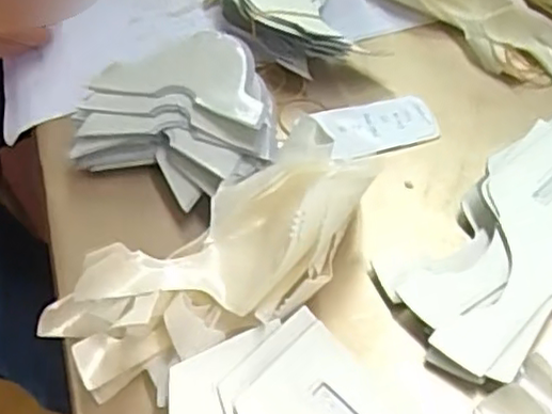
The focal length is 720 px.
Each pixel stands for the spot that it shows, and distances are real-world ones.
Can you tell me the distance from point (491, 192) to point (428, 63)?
0.149 m

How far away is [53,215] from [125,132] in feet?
0.274

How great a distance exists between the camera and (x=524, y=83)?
1.746ft

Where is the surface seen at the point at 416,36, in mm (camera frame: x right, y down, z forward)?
(112, -136, 567)

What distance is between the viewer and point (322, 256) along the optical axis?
406 mm

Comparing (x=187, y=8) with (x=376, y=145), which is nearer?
(x=376, y=145)

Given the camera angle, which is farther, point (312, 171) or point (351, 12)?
point (351, 12)

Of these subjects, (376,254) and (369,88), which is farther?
(369,88)

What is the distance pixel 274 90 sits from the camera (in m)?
0.553

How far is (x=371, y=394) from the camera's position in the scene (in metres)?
0.388

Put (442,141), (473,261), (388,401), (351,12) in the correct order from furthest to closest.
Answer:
(351,12), (442,141), (473,261), (388,401)

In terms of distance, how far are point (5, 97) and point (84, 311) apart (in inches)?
10.71

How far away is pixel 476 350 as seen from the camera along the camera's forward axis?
1.274ft

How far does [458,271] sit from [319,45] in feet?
0.670

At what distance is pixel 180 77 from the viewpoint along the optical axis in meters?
0.507

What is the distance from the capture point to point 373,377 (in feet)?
1.296

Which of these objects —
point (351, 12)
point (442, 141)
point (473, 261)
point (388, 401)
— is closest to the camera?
point (388, 401)

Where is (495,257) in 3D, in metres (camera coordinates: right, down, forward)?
(0.130, 0.030, 0.421)

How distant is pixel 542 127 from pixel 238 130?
0.200m

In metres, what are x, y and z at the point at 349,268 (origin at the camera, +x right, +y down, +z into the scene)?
(0.045, 0.038, 0.441)

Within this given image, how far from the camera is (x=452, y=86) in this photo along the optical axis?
538mm

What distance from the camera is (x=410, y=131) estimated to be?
1.676 ft

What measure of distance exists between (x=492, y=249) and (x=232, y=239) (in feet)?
0.508
